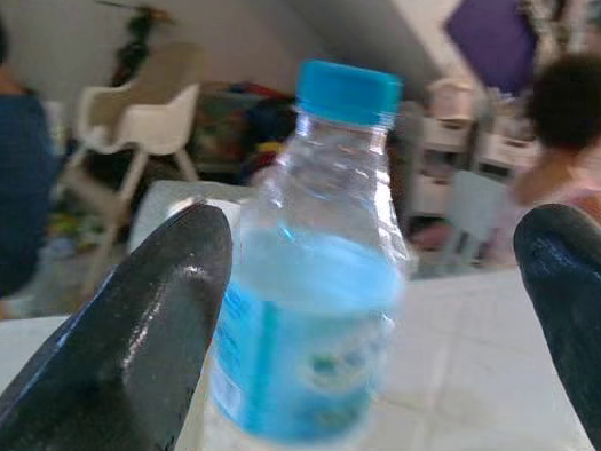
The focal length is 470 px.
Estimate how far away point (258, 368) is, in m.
0.14
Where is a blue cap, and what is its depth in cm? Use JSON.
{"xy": [344, 94], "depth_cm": 14.6}
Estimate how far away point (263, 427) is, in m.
0.15
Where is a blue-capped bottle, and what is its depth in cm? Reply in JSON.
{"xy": [306, 323], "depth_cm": 13.7}
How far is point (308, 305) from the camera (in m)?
0.14
